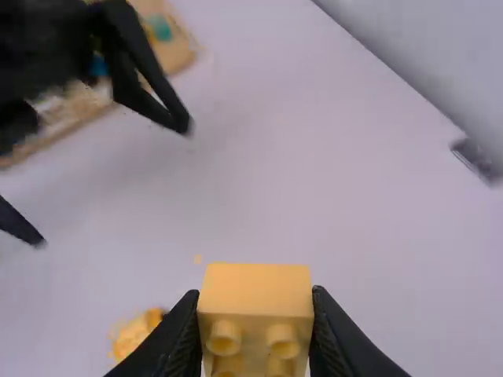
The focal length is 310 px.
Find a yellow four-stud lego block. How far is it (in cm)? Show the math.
Position in the image: (255, 314)
Endpoints: (198, 320), (313, 320)
Size in pixels = 313 − 198 = 115 px
True size ≈ 3.1 cm
Depth = focal length × true size / size in pixels = 310 × 3.1 / 115 = 8.4 cm
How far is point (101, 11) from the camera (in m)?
0.167
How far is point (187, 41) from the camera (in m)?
0.498
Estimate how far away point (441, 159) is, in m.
0.357
